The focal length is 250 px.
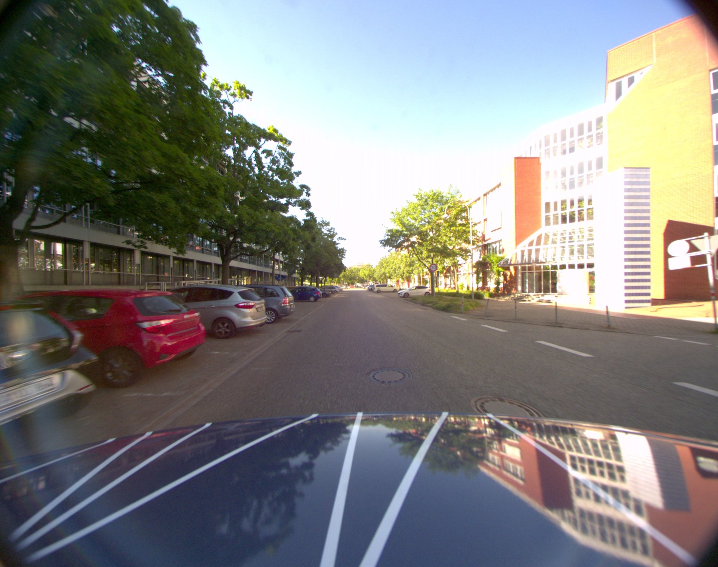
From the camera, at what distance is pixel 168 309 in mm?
4881

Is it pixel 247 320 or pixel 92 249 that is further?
pixel 92 249

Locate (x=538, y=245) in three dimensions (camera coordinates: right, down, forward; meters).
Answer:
(18.82, -4.28, 26.69)

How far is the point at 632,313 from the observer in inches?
554

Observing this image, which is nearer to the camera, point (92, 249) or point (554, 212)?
point (92, 249)

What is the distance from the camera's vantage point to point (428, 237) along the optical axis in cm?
2440

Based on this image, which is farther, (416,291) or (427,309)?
(416,291)

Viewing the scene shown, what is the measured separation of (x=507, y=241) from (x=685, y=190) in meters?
12.8

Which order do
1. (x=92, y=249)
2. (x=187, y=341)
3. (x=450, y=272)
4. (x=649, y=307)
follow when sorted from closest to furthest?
(x=187, y=341) < (x=649, y=307) < (x=92, y=249) < (x=450, y=272)

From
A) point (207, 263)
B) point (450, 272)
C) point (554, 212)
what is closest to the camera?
point (554, 212)

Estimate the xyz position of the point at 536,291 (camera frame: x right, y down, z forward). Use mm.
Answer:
(18633, 593, 26658)

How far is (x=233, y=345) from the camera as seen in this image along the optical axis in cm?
717

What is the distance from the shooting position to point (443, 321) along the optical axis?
39.2 feet

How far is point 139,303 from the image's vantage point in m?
4.30

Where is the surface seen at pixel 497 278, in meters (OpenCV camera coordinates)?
(15.71, -0.95, 28.82)

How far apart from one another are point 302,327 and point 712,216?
26380 mm

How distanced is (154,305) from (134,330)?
716 mm

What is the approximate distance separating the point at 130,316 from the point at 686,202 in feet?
95.6

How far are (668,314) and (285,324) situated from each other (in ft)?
65.1

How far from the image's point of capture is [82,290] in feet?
53.0

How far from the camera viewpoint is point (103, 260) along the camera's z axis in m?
19.0

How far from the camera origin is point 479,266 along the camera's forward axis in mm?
32975

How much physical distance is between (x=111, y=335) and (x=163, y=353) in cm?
72
